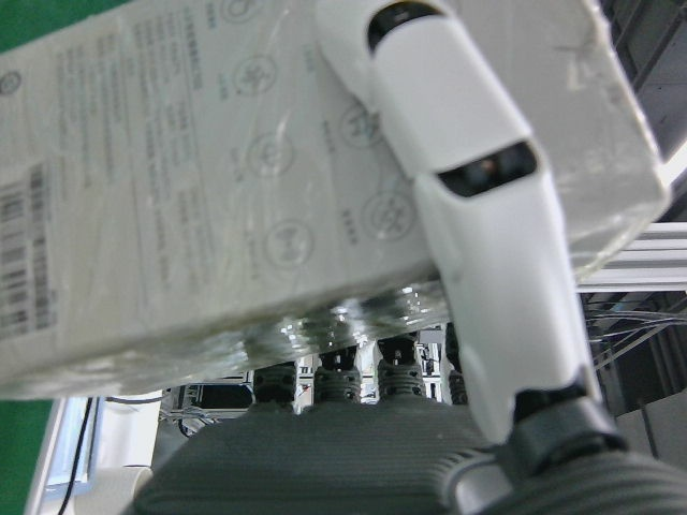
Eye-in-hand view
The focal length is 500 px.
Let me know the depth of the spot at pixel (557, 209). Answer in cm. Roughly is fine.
About 11 centimetres
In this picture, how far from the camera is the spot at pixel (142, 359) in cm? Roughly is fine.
About 15 centimetres
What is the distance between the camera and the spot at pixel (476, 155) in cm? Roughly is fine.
About 11 centimetres
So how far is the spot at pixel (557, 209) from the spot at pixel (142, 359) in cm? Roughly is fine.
About 12 centimetres
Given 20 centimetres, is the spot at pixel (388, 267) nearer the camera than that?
Yes
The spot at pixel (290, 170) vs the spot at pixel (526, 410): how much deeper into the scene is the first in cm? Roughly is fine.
About 3 centimetres
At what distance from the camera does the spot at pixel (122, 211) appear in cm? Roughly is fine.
About 15 centimetres
